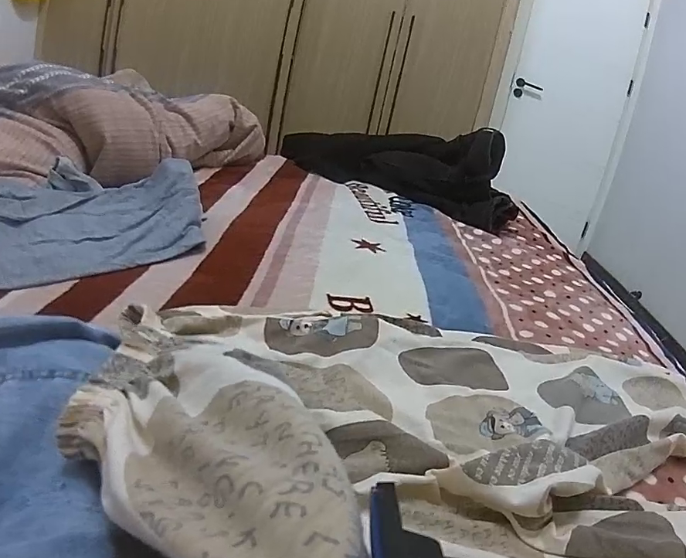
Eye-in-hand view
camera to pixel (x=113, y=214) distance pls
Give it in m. about 0.632 m
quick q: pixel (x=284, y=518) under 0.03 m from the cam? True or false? false
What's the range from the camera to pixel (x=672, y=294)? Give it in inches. about 75.9 in
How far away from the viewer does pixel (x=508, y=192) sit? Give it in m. about 2.701 m
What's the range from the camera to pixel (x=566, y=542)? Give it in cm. about 24.0 cm
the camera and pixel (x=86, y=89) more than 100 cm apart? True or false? false
